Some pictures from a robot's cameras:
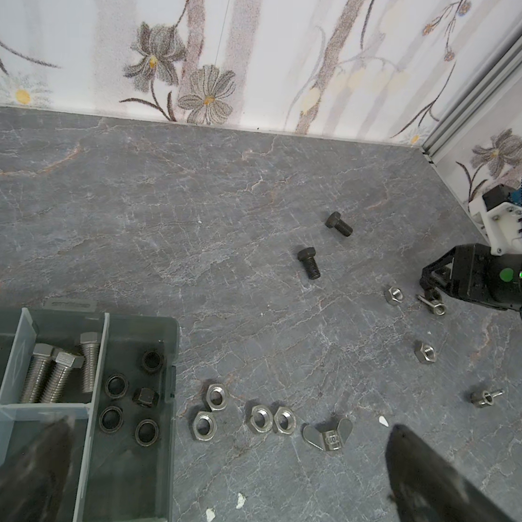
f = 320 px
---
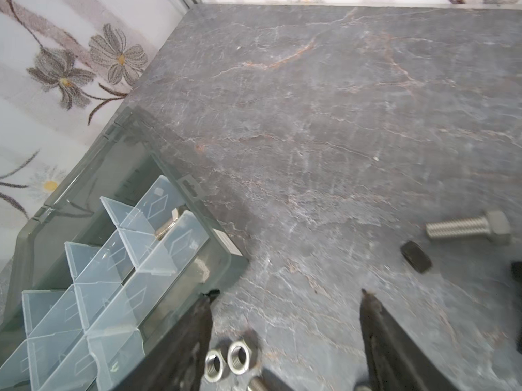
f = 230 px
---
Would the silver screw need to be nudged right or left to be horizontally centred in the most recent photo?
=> left
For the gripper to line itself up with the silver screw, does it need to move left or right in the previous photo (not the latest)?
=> left
